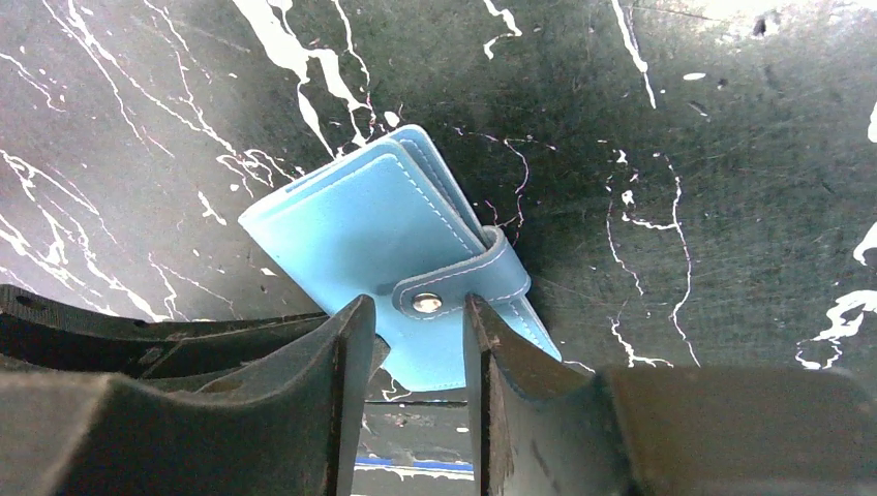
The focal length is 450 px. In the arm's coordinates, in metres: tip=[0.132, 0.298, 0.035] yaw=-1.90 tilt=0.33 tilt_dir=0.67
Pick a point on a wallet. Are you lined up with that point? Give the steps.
Wallet: at (369, 229)
Spot straight below the gripper: (416, 303)
Error right in the picture ≈ -0.014 m
Error up in the picture ≈ 0.027 m
Picture right, in the arm's axes = (cos(yaw), sin(yaw)) = (cos(-1.90), sin(-1.90)) = (-0.323, -0.946)
Picture up, in the arm's axes = (-sin(yaw), cos(yaw)) = (0.946, -0.323)
Move = error right · picture right + error up · picture up = -0.014 · (-0.323, -0.946) + 0.027 · (0.946, -0.323) = (0.030, 0.005) m
New position = tip + move = (0.132, 0.298) + (0.030, 0.005) = (0.162, 0.303) m
Length of the move = √(0.030² + 0.005²) = 0.030 m
Lined up (within 0.02 m)? 0.030 ≥ 0.02, so no
